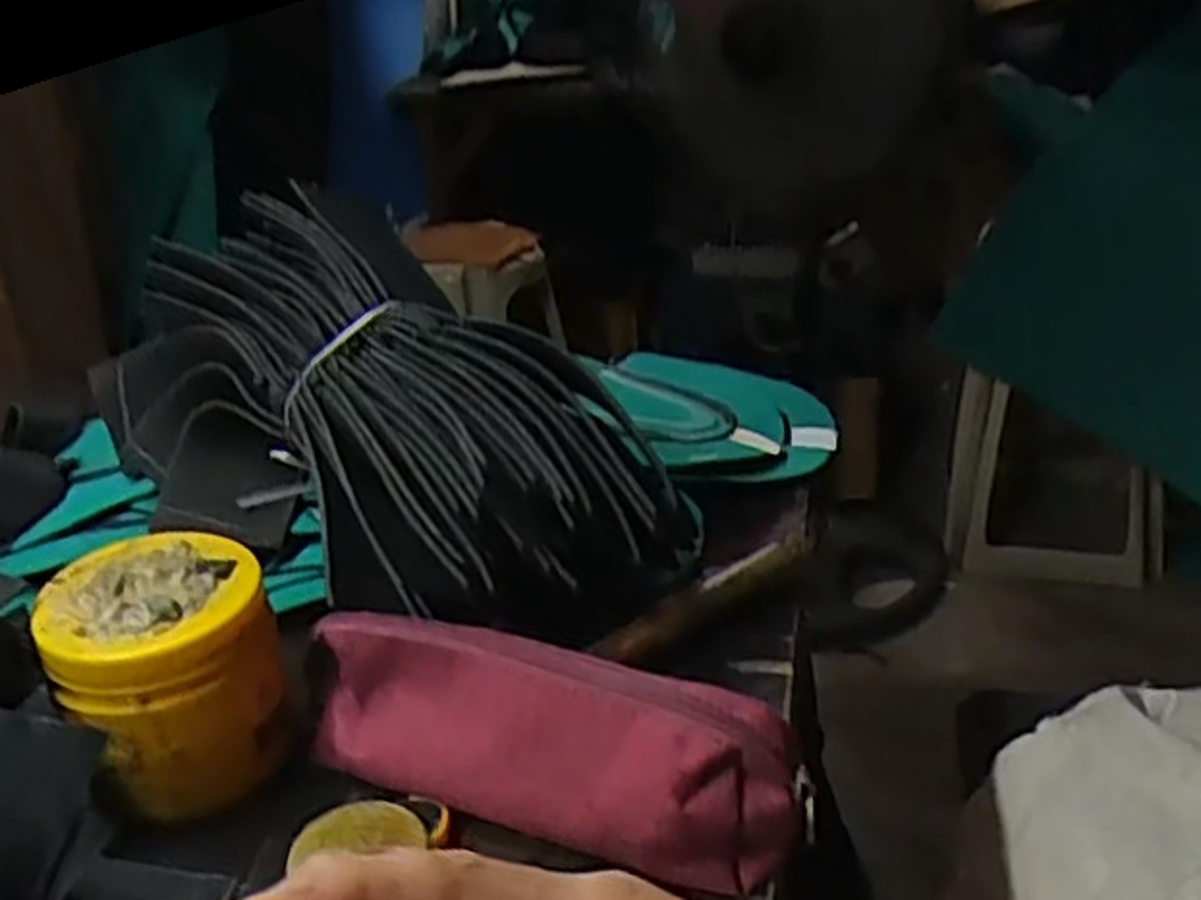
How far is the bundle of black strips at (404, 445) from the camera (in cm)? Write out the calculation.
Edges: (143, 303), (699, 557)
True span ~ 33.8 cm
Span in the image = sqrt((699 - 143)**2 + (557 - 303)**2) = 611 px
Focal length ~ 1120 px
Distance from the camera = focal length * true span / span in the image = 1120 * 33.8 / 611 = 62.0 cm
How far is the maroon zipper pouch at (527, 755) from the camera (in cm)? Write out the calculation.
Edges: (324, 697), (802, 816)
True span ~ 20.0 cm
Span in the image = sqrt((802 - 324)**2 + (816 - 697)**2) = 493 px
Distance from the camera = focal length * true span / span in the image = 1120 * 20.0 / 493 = 45.4 cm
